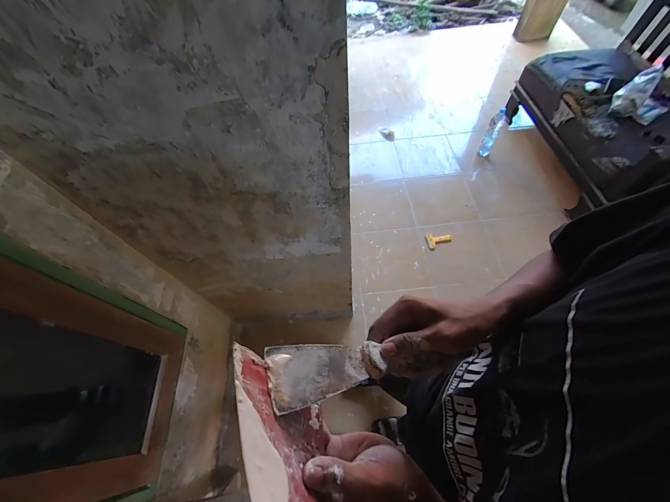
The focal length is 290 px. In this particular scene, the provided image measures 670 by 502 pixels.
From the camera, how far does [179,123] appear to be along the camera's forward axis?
0.487m

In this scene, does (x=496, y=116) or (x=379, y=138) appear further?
(x=379, y=138)

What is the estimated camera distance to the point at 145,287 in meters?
0.832

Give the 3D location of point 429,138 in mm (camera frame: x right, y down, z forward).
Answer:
(682, -816, 2069)

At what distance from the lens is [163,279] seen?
0.909 m

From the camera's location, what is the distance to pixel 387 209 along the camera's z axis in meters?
1.775

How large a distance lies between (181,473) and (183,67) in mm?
1113

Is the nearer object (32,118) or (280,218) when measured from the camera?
(32,118)

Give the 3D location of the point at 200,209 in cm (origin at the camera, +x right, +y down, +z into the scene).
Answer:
(-32.4, -9.9, 68.7)

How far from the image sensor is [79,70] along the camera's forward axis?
1.332 feet

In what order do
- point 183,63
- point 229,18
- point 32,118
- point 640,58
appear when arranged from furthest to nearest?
1. point 640,58
2. point 32,118
3. point 183,63
4. point 229,18

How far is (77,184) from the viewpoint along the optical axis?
58.4 cm

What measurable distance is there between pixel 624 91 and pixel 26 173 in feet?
8.072

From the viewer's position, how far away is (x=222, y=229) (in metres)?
0.754

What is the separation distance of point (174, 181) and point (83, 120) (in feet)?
0.546

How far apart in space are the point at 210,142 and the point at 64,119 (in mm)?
221

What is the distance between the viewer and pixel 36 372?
120.2cm

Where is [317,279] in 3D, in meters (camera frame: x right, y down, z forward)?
(-0.066, 0.109, 1.081)

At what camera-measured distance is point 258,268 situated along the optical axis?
0.958 m

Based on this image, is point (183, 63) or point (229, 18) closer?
point (229, 18)

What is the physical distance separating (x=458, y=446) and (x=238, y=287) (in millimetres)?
931

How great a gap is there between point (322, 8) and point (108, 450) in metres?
0.986

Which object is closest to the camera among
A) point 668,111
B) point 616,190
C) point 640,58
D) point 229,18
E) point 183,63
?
point 229,18
